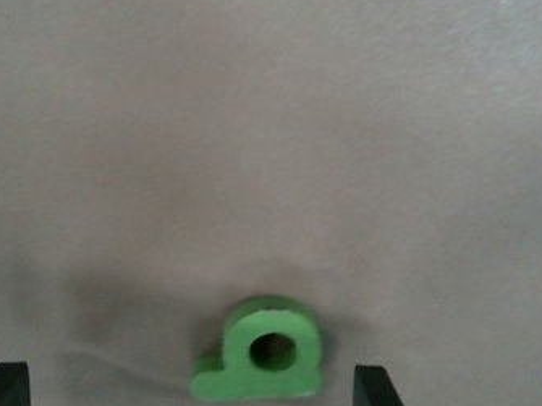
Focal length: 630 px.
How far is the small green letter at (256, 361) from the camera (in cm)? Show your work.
Real size ~ 2.5 cm
Opposite edges: (256, 298), (256, 398)
Size in the image = 398 - 298 = 100 px
Distance from the camera = focal length * real size / size in the image = 630 * 2.5 / 100 = 15.8 cm
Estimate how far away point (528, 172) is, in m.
0.147
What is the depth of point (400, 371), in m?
0.161
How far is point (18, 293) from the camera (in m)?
0.157
